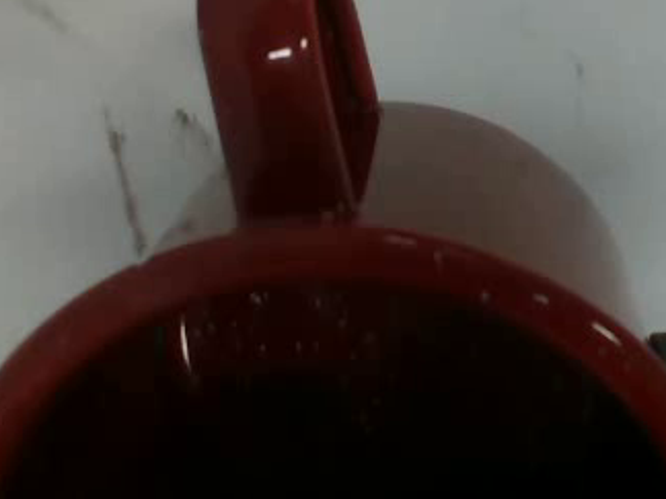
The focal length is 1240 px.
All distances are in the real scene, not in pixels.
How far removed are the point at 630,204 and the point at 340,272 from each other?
0.11 metres

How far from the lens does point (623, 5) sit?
22.0 cm

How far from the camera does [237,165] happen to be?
0.14 m

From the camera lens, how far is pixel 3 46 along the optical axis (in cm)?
25.0

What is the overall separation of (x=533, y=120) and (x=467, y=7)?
0.02m

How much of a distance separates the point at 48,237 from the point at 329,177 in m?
0.12

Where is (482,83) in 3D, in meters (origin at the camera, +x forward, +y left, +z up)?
(0.227, -0.027, 0.031)

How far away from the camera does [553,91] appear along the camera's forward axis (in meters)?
0.22

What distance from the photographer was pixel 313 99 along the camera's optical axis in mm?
136

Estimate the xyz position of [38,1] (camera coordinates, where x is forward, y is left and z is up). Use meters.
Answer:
(0.247, 0.056, 0.048)

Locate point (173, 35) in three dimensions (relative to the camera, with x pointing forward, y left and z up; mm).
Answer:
(241, 30, 41)

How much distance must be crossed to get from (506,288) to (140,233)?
13.0 cm

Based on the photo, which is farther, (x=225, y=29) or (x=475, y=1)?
(x=475, y=1)

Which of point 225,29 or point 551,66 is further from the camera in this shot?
point 551,66

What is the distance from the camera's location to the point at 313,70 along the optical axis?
13.6 cm

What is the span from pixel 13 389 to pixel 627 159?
0.13m

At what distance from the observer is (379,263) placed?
12.7 centimetres

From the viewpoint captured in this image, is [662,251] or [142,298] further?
[662,251]

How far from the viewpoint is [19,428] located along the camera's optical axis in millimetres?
137

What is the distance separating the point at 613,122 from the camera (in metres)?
0.22
